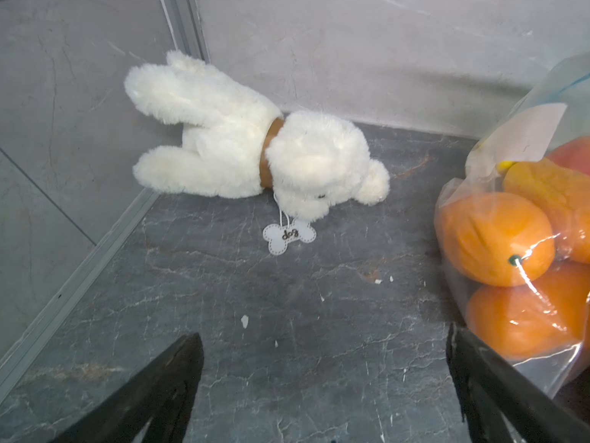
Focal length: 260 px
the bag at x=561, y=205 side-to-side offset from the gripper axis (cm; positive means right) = 17.1
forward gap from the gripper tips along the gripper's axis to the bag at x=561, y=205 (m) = 0.103
